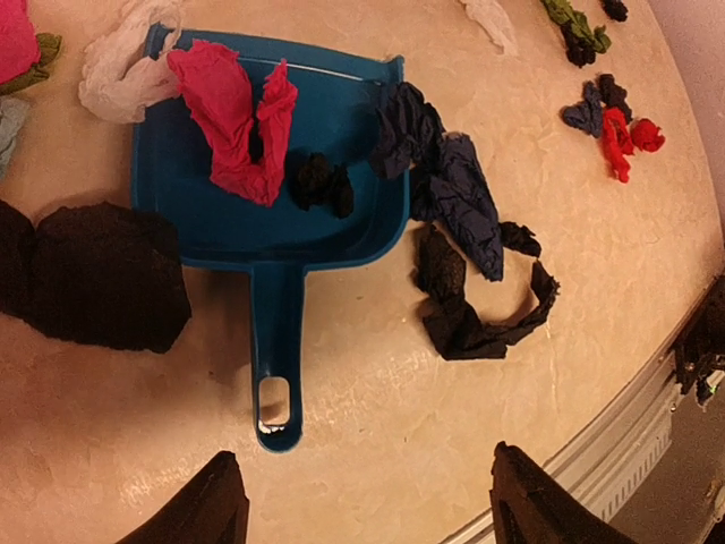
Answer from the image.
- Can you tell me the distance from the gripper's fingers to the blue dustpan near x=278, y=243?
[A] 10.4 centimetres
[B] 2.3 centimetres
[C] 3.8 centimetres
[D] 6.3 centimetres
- [A] 10.4 centimetres
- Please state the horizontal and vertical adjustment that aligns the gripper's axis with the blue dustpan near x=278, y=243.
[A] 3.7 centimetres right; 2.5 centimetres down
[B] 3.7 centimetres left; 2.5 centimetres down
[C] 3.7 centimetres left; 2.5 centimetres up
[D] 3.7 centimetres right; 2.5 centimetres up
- [C] 3.7 centimetres left; 2.5 centimetres up
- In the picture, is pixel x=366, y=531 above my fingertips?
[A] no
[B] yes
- [A] no
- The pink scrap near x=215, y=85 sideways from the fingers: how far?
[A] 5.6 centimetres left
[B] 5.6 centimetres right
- [A] 5.6 centimetres left
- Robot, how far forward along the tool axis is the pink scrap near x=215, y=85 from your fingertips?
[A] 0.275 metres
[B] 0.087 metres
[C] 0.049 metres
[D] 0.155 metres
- [B] 0.087 metres
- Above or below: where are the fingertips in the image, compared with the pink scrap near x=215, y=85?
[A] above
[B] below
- [B] below
